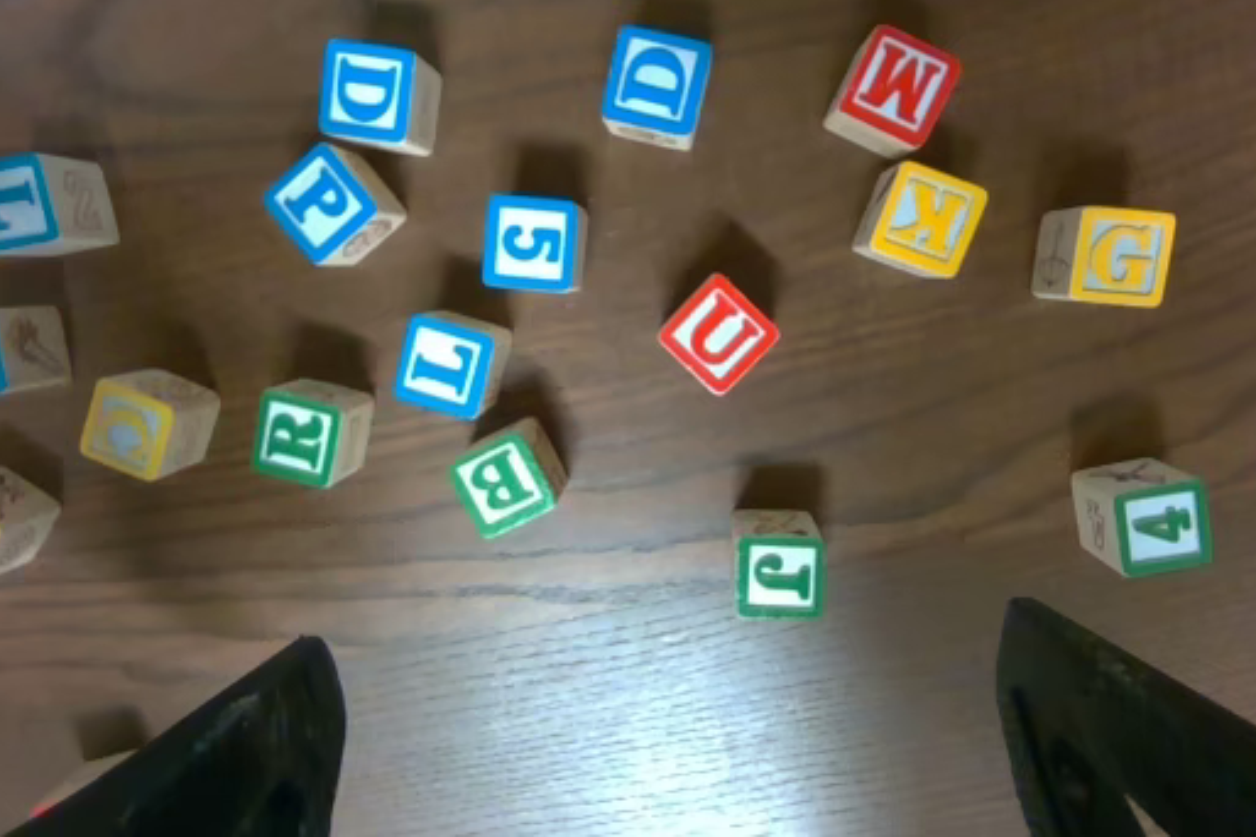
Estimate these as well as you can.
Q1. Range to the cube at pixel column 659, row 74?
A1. 10 inches

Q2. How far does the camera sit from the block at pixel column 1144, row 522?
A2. 10 inches

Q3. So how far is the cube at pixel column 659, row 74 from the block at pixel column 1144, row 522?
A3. 9 inches

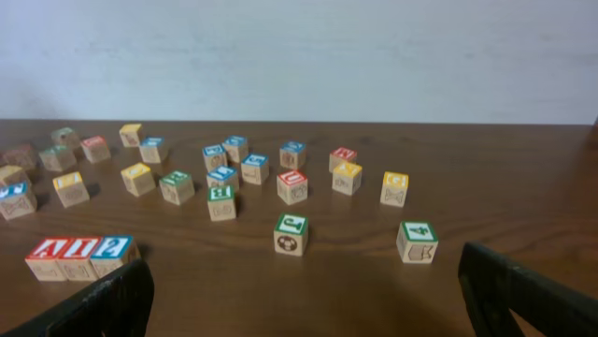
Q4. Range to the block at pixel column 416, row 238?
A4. 12 inches

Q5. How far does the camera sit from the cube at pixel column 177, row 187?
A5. 15 inches

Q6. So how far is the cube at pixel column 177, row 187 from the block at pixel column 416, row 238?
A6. 11 inches

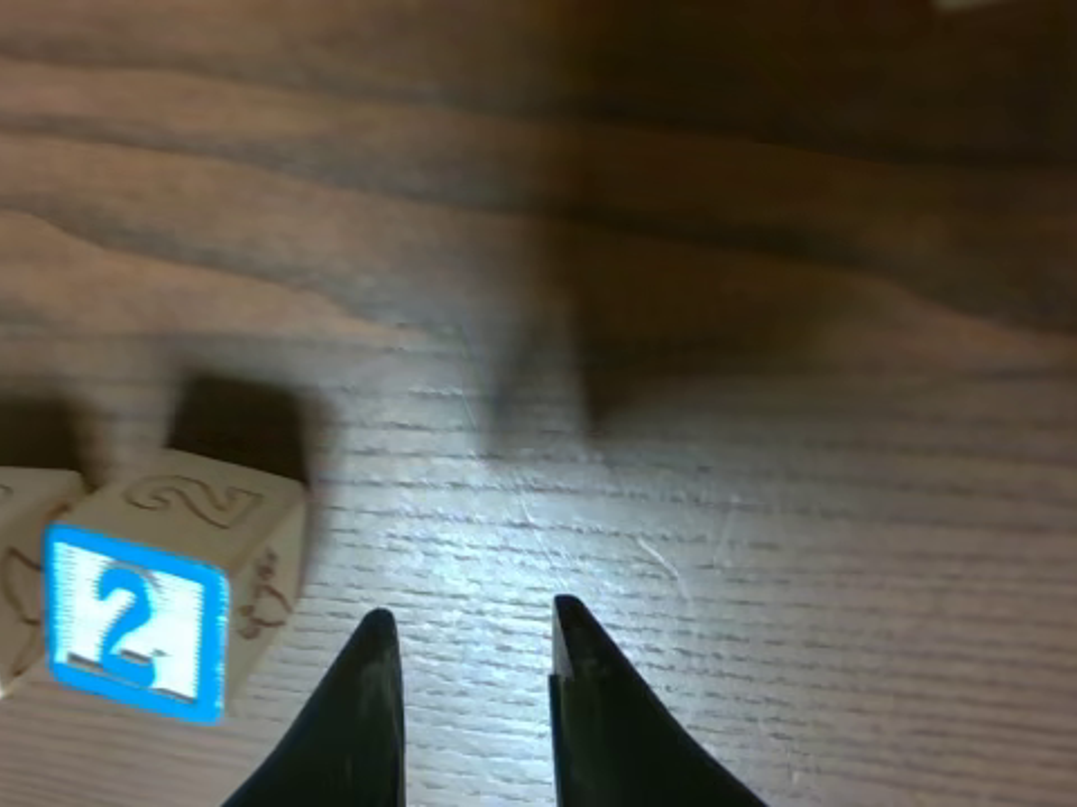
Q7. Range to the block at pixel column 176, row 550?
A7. 4 inches

